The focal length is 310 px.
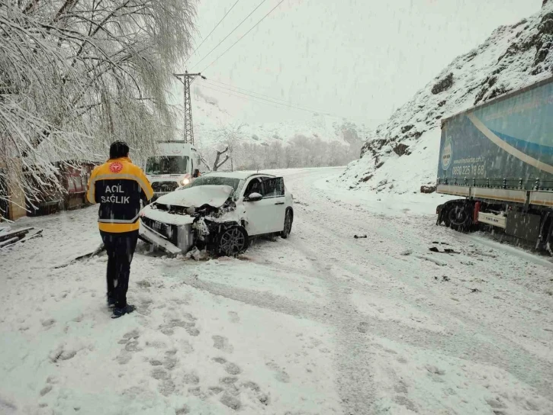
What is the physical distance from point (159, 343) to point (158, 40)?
9.54 meters

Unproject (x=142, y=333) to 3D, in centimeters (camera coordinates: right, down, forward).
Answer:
(-140, 132, 322)

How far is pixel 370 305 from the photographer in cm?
431

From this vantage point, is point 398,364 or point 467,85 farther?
point 467,85

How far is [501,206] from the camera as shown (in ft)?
28.1

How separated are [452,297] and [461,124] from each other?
24.7ft

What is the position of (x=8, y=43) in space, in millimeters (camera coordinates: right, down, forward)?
(-3586, -2194, 4124)

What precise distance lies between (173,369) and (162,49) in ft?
32.9

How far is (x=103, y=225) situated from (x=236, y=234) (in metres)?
2.94

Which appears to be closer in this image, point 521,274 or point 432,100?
point 521,274

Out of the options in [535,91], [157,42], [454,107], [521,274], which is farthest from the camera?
[454,107]

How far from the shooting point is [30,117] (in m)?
4.40

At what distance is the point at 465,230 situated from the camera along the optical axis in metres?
9.79

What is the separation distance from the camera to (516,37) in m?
23.5

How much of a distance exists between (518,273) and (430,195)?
12.7 meters

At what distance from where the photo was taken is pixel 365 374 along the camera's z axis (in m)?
2.89

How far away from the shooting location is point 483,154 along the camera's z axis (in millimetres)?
8791

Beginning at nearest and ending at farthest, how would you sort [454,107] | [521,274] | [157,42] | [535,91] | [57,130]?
1. [57,130]
2. [521,274]
3. [535,91]
4. [157,42]
5. [454,107]

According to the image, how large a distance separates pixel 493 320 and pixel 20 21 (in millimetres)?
7672

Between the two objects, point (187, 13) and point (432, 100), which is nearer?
point (187, 13)

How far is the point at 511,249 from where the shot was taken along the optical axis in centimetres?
755

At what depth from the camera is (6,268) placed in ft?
17.4

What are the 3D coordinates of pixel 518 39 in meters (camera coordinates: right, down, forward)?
(17.43, -12.12, 22.33)
